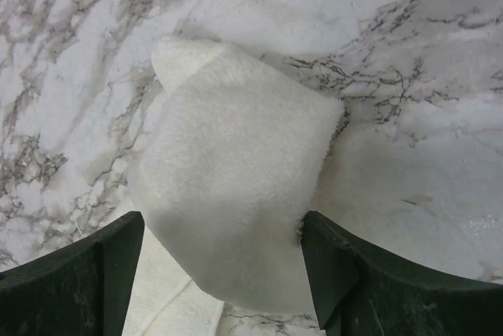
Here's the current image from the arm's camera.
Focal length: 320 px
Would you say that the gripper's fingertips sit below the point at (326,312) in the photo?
No

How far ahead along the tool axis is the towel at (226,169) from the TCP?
0.023 metres

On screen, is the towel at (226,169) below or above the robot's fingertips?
Above

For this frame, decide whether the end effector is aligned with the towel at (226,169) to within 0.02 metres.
Yes

